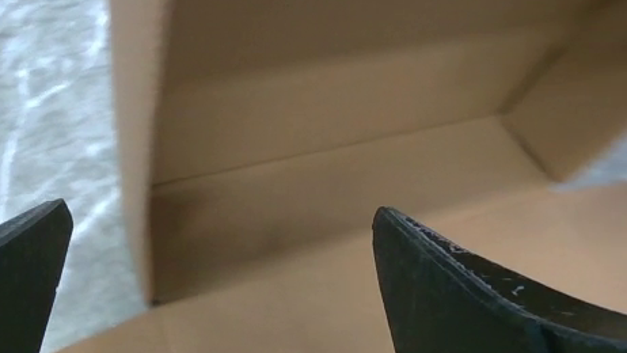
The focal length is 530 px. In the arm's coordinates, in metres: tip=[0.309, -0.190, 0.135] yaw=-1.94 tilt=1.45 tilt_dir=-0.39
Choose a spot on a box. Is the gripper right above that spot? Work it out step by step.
Box: pixel (433, 86)
Spot straight below the gripper: (175, 325)
Gap right in the picture ~ 0.118 m
Gap up in the picture ~ 0.112 m
Picture right, in the arm's axes = (cos(yaw), sin(yaw)) = (cos(-1.94), sin(-1.94)) = (-0.361, -0.933)
Picture up, in the arm's axes = (-sin(yaw), cos(yaw)) = (0.933, -0.361)
Move = gap right * picture right + gap up * picture up = 0.118 * (-0.361, -0.933) + 0.112 * (0.933, -0.361) = (0.062, -0.151) m
Goal = tip + move = (0.309, -0.190) + (0.062, -0.151) = (0.371, -0.341) m
Distance to move = sqrt(0.062**2 + (-0.151)**2) = 0.163 m
Lined up (within 0.02 m)? 0.163 >= 0.02, so no
